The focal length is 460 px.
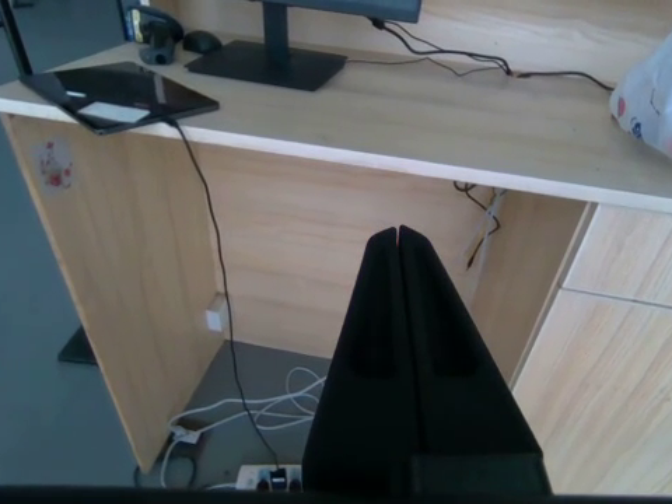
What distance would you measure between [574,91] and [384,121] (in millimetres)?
411

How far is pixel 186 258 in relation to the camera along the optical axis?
1180 millimetres

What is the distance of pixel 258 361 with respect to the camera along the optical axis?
56.91 inches

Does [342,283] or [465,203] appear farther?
[342,283]

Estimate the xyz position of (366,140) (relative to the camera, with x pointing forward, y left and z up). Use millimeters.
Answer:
(566, -41, 134)

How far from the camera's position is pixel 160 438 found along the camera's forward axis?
47.97 inches

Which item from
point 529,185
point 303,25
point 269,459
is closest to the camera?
point 529,185

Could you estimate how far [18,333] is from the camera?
1577 millimetres

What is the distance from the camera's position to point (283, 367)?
1.429 m

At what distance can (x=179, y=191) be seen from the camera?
1088 millimetres

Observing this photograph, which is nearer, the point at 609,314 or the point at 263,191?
the point at 609,314

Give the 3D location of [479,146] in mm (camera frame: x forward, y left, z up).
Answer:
(577, -185, 133)

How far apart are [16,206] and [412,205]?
179.4 centimetres

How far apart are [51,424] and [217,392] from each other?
45.4 cm

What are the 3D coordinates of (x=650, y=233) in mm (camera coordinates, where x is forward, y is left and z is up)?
(517, -371, 22)

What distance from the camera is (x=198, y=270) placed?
1.249 meters

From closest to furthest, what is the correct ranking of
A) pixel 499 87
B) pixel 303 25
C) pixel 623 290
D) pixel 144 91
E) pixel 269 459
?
pixel 623 290 → pixel 144 91 → pixel 499 87 → pixel 303 25 → pixel 269 459

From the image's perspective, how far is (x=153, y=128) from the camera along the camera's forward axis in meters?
0.576

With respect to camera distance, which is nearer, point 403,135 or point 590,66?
point 403,135

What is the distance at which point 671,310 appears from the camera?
0.570 metres

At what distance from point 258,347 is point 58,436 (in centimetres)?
57.7

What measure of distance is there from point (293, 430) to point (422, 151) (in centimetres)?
97.9

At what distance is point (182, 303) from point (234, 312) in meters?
0.256
